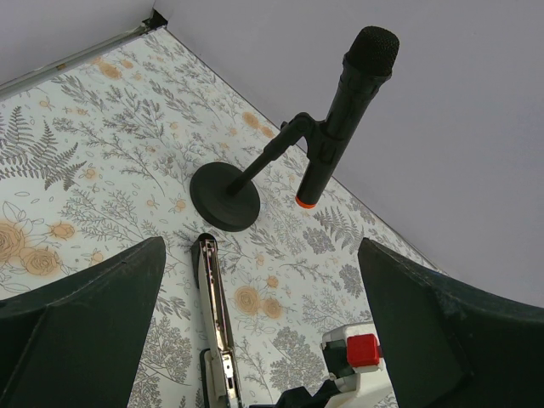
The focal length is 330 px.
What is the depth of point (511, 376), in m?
0.060
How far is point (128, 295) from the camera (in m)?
0.111
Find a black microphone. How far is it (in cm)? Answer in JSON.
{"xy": [369, 59], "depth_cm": 30.6}
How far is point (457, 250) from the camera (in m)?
0.773
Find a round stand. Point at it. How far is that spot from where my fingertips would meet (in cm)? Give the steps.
Where the fingertips would meet: pixel (262, 247), depth ~ 14.9 cm
Round stand: pixel (231, 212), depth ~ 48.1 cm
Forward = object depth - fingertip depth = 48.1 - 14.9 = 33.2 cm
Right of the fingertips ~ -4.7 cm
Down from the fingertips ~ -1.0 cm
Total distance = sqrt(forward**2 + right**2 + down**2) = sqrt(33.2**2 + (-4.7)**2 + (-1.0)**2) = 33.5 cm
